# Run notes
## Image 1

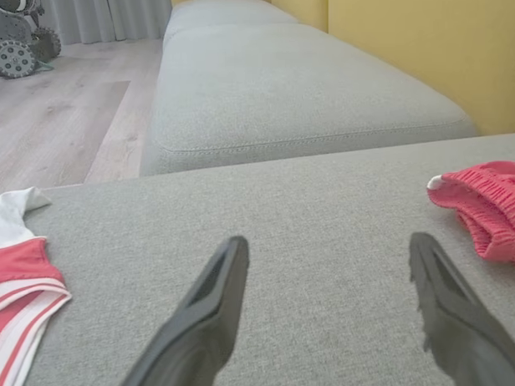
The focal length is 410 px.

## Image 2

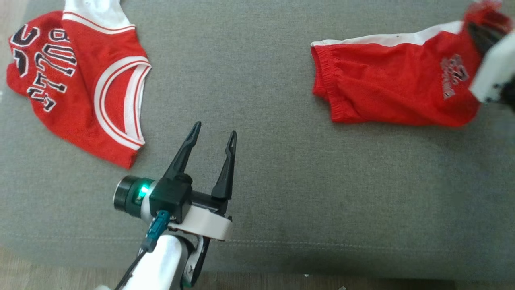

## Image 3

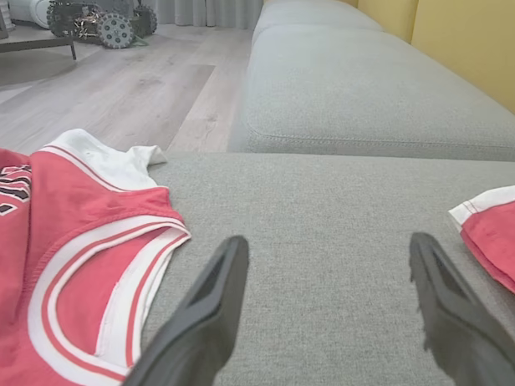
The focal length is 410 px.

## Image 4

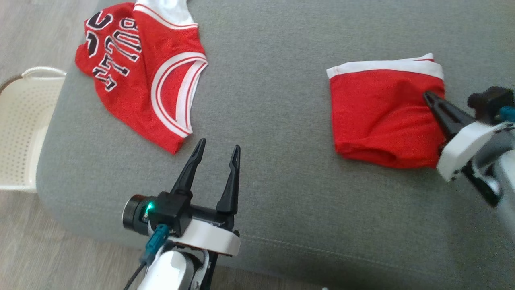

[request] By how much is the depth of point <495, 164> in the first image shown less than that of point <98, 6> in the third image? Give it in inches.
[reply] 101.2
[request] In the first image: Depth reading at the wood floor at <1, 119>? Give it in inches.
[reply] 74.5
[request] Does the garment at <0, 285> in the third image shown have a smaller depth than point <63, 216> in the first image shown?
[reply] yes
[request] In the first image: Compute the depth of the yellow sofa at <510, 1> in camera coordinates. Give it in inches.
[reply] 23.9
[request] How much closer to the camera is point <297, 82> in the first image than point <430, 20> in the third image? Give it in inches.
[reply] 23.7
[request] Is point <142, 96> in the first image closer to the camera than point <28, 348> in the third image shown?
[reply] no
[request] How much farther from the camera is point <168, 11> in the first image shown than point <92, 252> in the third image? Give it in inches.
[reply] 126.1
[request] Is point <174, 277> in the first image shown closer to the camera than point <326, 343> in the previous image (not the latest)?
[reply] no
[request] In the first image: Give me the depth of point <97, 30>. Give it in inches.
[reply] 138.7
